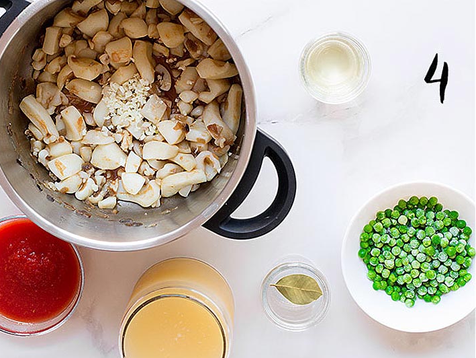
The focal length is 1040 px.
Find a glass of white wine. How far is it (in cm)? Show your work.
Pixel: (335, 68)
Opposite edges: (312, 96), (358, 40)
Span in the image = sqrt((358 - 312)^2 + (96 - 40)^2) = 72 px
True span: about 6.2 cm
Distance from the camera = focal length * true span / span in the image = 1040 * 6.2 / 72 = 89.6 cm
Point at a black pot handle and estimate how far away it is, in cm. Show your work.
Pixel: (245, 188)
Opposite edges: (233, 238), (282, 148)
Span in the image = sqrt((282 - 233)^2 + (238 - 148)^2) = 102 px
True span: about 7.9 cm
Distance from the camera = focal length * true span / span in the image = 1040 * 7.9 / 102 = 80.5 cm
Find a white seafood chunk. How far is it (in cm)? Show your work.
Pixel: (233, 108)
Opposite edges: (231, 132), (235, 83)
Span in the image = sqrt((235 - 231)^2 + (132 - 83)^2) = 49 px
True span: about 3.9 cm
Distance from the camera = focal length * true span / span in the image = 1040 * 3.9 / 49 = 82.8 cm
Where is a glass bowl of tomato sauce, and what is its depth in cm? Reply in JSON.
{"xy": [22, 277], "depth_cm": 89.4}
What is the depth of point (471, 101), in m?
0.909
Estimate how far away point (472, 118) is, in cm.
91.1
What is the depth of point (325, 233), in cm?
91.5
